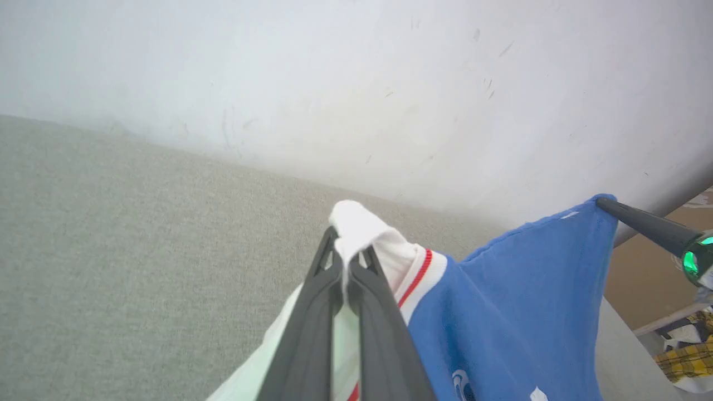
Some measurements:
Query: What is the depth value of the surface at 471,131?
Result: 55 cm
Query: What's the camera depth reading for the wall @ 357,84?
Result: 45 cm
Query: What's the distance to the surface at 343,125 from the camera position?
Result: 49 cm
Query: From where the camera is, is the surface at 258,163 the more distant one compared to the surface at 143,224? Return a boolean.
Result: true
